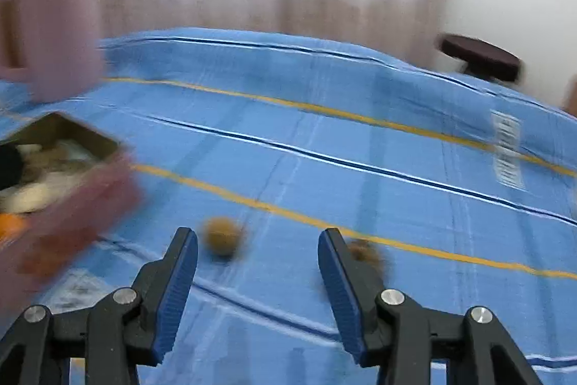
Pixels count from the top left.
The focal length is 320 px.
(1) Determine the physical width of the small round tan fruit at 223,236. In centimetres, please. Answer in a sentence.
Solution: Edge to edge, the small round tan fruit at 223,236 spans 2.6 centimetres.
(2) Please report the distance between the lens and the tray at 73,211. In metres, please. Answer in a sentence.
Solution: The z-distance from the camera to the tray at 73,211 is 0.178 metres.
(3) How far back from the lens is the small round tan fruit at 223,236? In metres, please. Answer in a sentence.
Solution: The range from the camera to the small round tan fruit at 223,236 is 0.187 metres.
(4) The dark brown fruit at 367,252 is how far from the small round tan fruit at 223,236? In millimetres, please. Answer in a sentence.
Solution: The straight-line distance between the small round tan fruit at 223,236 and the dark brown fruit at 367,252 is 87 millimetres.
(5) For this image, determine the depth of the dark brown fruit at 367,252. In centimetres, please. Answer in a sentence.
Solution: Looking through the camera, the dark brown fruit at 367,252 is about 16.8 centimetres away.
